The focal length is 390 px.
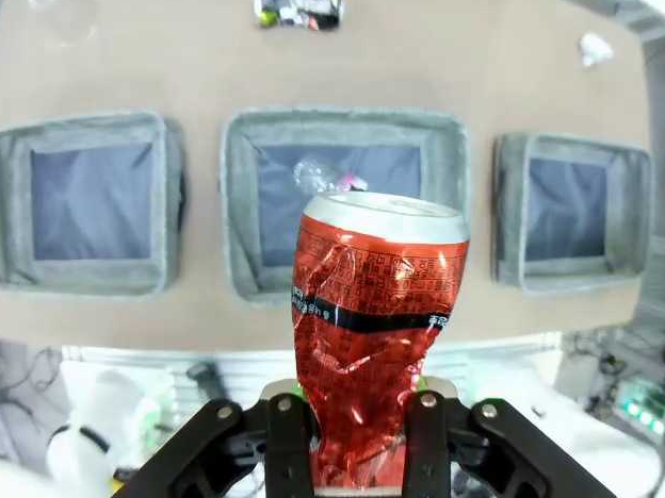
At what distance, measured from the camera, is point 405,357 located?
0.343ft

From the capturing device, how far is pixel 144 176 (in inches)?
18.17

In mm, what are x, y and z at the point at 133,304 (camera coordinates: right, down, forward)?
(-280, 77, 492)

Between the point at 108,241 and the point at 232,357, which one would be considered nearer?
the point at 108,241

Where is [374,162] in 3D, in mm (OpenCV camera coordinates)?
(55, -113, 493)

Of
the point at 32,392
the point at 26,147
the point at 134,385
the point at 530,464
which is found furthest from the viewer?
the point at 32,392

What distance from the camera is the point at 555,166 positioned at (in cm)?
52.5

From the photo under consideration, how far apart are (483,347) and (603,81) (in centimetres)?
57.4

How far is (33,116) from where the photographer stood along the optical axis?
16.80 inches

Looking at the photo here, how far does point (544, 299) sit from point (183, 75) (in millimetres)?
638

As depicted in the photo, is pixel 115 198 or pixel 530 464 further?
pixel 115 198

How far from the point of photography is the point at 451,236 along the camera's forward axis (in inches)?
3.84

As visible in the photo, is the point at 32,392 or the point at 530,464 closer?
the point at 530,464

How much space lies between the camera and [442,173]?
19.43 inches

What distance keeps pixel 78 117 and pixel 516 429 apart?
494 millimetres

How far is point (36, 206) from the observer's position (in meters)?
0.444

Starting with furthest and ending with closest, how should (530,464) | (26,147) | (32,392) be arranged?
(32,392), (26,147), (530,464)

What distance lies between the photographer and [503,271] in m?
0.509

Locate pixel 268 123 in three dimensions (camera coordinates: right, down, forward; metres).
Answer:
(-0.079, -0.154, 0.455)

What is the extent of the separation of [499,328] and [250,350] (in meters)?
0.380

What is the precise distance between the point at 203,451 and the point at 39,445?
216.9 centimetres

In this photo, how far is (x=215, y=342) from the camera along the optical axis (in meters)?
0.513

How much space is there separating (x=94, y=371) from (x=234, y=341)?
367 mm
